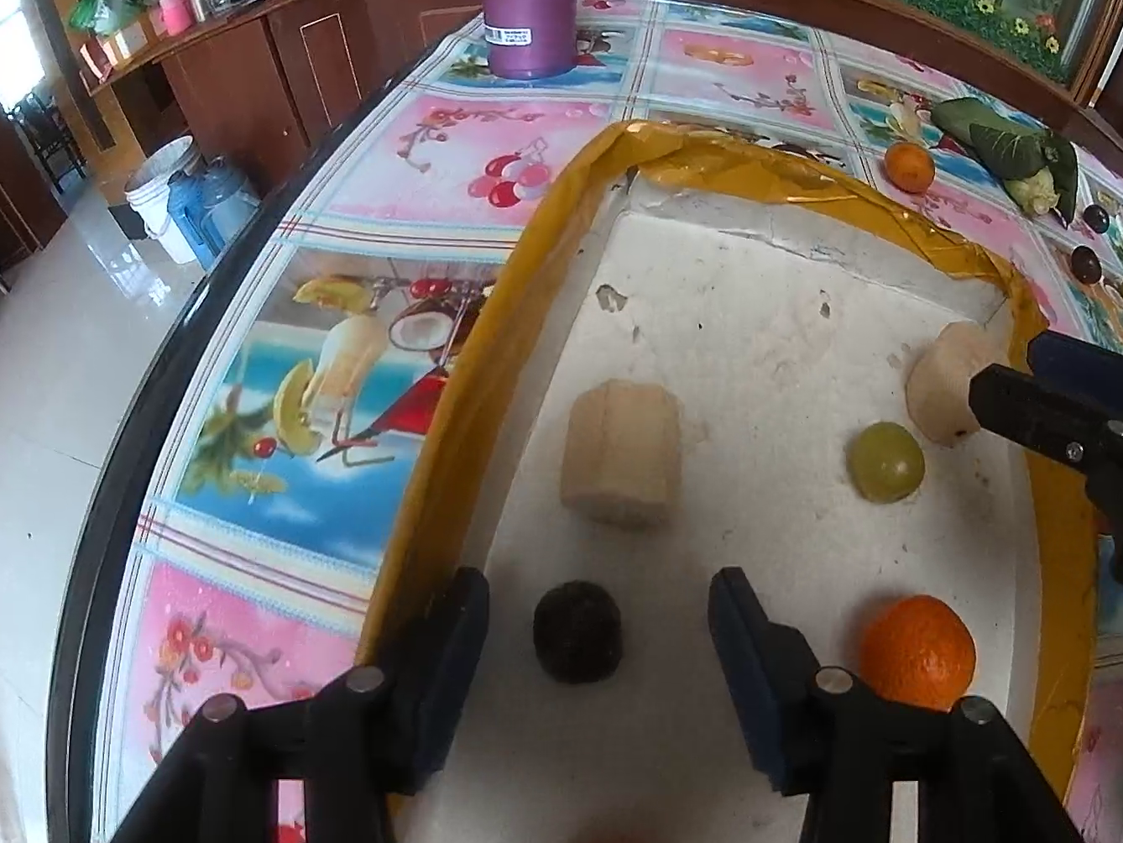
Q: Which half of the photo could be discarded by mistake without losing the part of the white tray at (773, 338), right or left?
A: Left
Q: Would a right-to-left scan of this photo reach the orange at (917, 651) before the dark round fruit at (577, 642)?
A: Yes
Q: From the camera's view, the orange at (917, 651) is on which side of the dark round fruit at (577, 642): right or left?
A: Right
